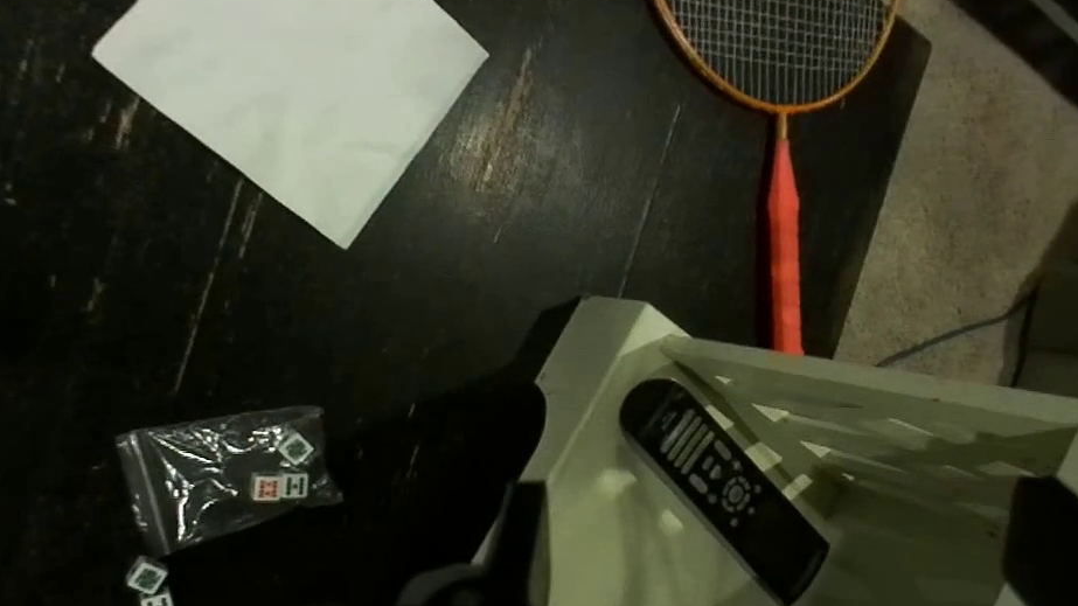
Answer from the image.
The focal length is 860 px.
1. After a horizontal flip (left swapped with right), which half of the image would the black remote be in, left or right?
Left.
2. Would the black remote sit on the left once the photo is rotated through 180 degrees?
Yes.
